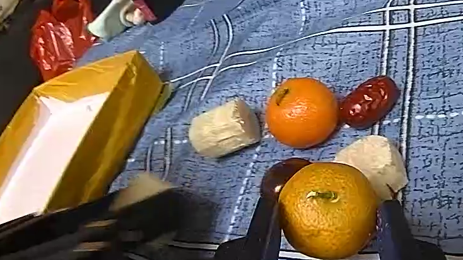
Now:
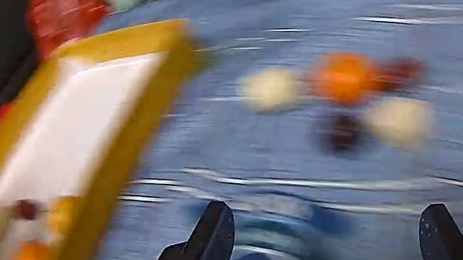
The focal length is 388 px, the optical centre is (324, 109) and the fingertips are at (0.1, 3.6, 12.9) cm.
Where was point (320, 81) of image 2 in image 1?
[275, 116]
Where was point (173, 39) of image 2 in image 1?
[131, 73]
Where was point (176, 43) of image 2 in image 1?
[134, 78]
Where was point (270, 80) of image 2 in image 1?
[222, 117]
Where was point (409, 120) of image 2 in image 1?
[375, 167]
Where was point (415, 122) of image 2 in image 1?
[383, 169]
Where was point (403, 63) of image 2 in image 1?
[377, 84]
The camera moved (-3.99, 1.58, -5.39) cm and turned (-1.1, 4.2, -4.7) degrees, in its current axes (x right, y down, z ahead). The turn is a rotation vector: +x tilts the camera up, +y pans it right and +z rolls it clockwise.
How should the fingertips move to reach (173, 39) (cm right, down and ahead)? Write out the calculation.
Match in image 1: (131, 73)
Lens distortion: too large to triangulate
Depth by eye ~ 32.0 cm
Right of the camera ~ -13.3 cm
Down from the camera ~ -6.2 cm
From the fingertips = (right, down, depth) - fingertips = (-13.3, -6.2, 32.0) - (0.1, 3.6, 12.9) = (-13.4, -9.8, 19.1) cm
Is that point where the fingertips would close? no
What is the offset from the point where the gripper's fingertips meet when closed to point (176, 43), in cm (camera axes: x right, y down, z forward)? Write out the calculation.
Match in image 1: (134, 78)
Lens distortion: too large to triangulate
Depth by eye ~ 32.2 cm
Right of the camera ~ -13.0 cm
Down from the camera ~ -5.9 cm
From the fingertips = (right, down, depth) - fingertips = (-13.0, -5.9, 32.2) - (0.1, 3.6, 12.9) = (-13.1, -9.5, 19.3) cm
Is that point where the fingertips would close? no
